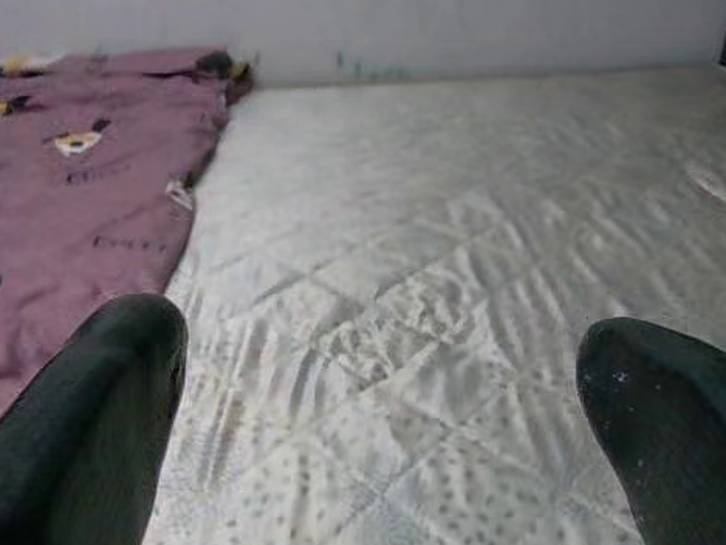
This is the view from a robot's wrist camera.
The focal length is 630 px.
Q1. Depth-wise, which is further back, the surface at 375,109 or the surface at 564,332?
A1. The surface at 375,109 is further away.

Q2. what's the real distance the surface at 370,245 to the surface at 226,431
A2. Approximately 34.3 cm.

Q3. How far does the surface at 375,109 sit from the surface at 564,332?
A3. It's about 74.2 cm.

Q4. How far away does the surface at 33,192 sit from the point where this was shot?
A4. Depth: 93.3 cm.

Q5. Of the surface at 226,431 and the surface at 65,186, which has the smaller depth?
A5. The surface at 226,431 is in front.

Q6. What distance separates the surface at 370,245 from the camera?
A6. I'd estimate 81.3 cm.

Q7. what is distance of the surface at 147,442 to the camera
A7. I'd estimate 8.6 cm.

